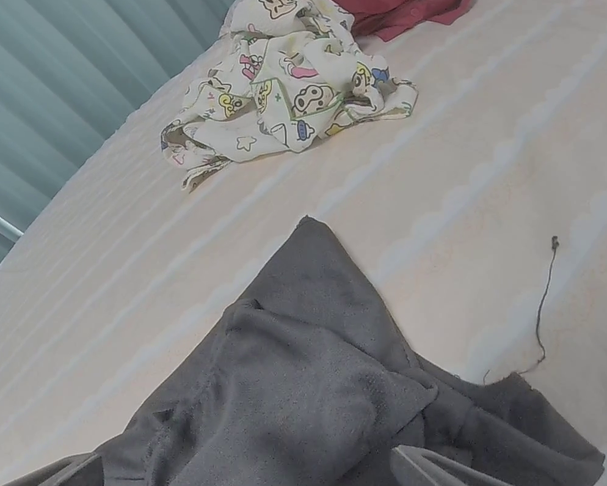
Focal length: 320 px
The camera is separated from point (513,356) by 137 millimetres.
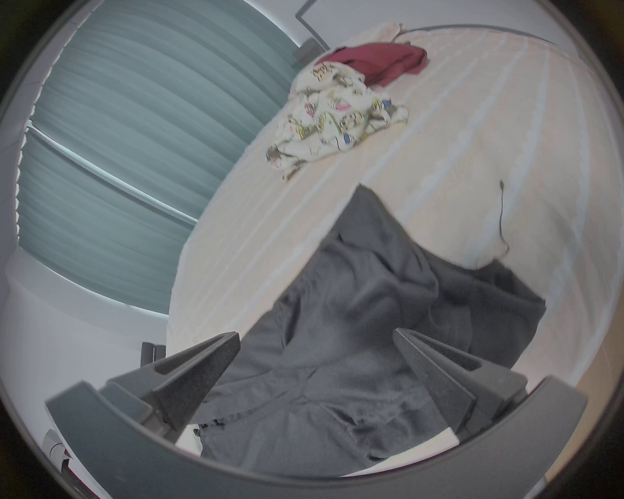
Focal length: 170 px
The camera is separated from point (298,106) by 313 millimetres.
